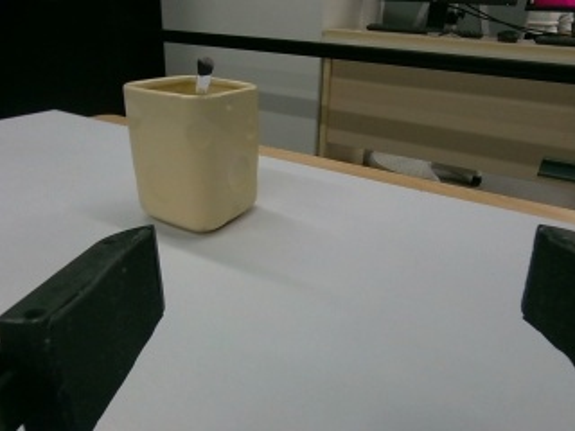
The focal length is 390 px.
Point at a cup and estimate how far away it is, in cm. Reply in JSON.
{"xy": [193, 130], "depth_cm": 26.9}
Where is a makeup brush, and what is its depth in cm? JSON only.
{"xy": [203, 61], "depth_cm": 24.7}
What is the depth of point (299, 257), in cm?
29.2
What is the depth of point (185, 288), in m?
0.254
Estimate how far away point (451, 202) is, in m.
0.400
